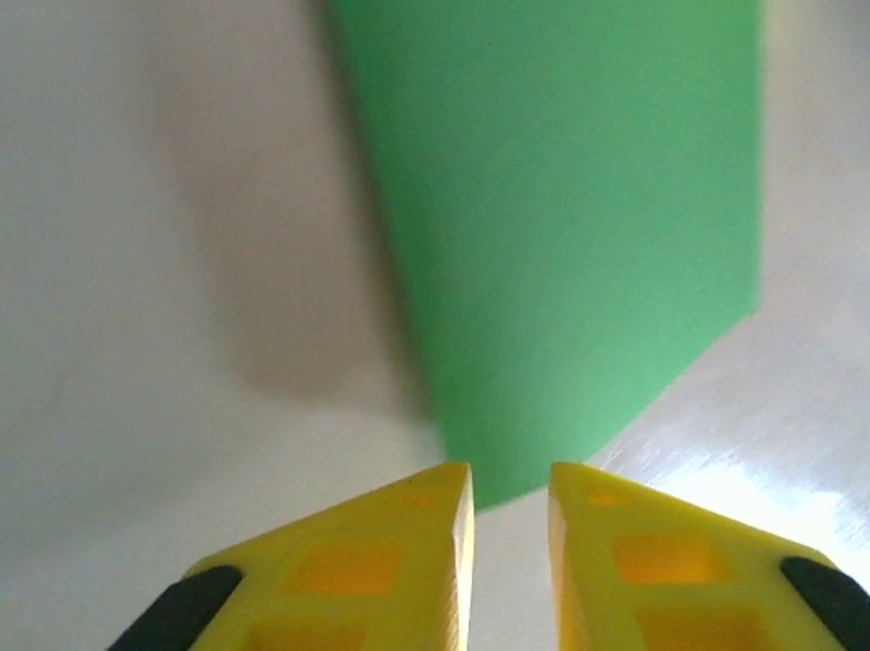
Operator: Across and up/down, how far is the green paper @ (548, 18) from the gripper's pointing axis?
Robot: Right: 0.7 centimeters / up: 6.1 centimeters.
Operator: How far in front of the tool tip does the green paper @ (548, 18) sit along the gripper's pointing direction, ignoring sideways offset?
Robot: 4.8 centimeters.
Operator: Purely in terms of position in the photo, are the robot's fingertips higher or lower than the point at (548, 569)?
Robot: Higher.
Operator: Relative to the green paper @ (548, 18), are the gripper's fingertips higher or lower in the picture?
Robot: Lower.
